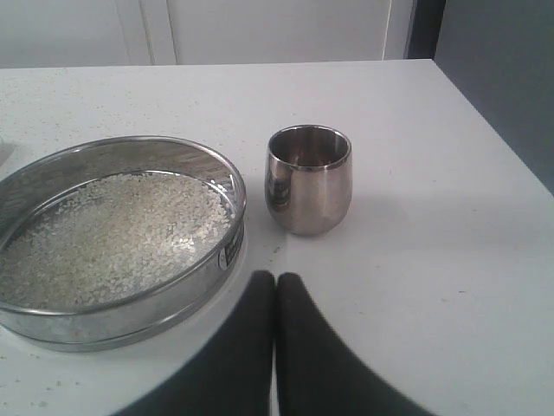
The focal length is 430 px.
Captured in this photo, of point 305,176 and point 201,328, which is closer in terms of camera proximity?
point 201,328

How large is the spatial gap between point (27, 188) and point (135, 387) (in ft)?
0.715

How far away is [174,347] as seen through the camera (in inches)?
11.16

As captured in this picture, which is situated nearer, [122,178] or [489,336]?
[489,336]

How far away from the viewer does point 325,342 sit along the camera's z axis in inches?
3.19

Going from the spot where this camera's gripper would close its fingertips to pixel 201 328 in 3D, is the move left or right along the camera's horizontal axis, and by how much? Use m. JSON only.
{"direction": "left", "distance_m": 0.051}

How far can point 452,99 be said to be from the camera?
57.7cm

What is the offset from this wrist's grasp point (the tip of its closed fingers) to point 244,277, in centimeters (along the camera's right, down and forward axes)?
(-2.4, 3.7, 21.1)

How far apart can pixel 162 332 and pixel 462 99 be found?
1.592 feet

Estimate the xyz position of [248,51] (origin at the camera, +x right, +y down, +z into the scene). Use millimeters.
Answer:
(-51, -258, 807)

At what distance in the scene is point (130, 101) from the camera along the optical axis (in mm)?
604

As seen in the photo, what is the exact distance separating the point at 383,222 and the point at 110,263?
0.233 meters

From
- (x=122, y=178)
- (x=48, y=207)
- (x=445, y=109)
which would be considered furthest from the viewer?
(x=445, y=109)

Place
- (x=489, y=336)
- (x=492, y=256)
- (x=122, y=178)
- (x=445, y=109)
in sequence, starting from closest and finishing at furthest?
(x=489, y=336) < (x=492, y=256) < (x=122, y=178) < (x=445, y=109)

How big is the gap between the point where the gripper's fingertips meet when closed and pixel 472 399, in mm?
194

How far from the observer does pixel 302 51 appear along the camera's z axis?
0.809 metres

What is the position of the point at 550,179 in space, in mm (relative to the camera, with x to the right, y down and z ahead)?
(258, -8, 406)

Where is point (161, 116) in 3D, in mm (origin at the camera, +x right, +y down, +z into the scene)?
(-150, -95, 563)

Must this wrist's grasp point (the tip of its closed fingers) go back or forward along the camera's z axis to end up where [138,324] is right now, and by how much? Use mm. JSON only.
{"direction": "forward", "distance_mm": 150}

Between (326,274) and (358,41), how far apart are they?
59.1 cm

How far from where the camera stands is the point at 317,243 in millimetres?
359

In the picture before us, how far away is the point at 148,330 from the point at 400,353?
16.3cm

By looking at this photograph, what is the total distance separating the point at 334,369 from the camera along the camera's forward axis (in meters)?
0.072

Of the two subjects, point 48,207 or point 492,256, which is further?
point 48,207

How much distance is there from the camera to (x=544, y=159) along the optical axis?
16.38 inches

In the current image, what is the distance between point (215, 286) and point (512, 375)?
0.650ft

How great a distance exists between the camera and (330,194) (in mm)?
336
